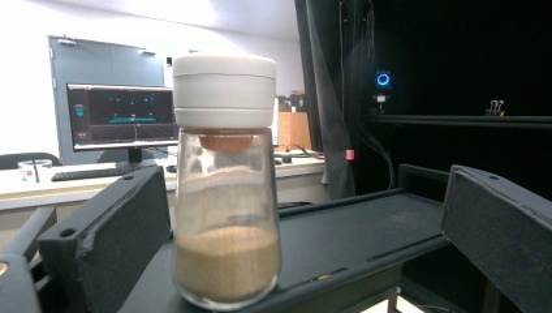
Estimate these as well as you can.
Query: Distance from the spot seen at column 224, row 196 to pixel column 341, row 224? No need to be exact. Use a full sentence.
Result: Pixel column 341, row 224 and the spot seen at column 224, row 196 sit about 16 cm from each other.
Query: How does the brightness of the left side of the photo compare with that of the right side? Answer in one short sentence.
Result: The left side is brightly lit, while the right side is mostly dark.
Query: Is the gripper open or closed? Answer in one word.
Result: Open
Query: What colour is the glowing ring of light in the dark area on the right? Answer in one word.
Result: Blue
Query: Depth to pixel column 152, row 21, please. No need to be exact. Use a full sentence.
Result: From the lens, pixel column 152, row 21 is about 311 cm away.
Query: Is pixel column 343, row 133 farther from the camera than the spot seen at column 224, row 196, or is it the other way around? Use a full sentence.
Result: Given pixel column 343, row 133 and the spot seen at column 224, row 196, the farther one from the lens is pixel column 343, row 133.
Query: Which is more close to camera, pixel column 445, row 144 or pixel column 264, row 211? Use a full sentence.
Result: In this photo, of pixel column 445, row 144 and pixel column 264, row 211, the one closer to the camera is pixel column 264, row 211.
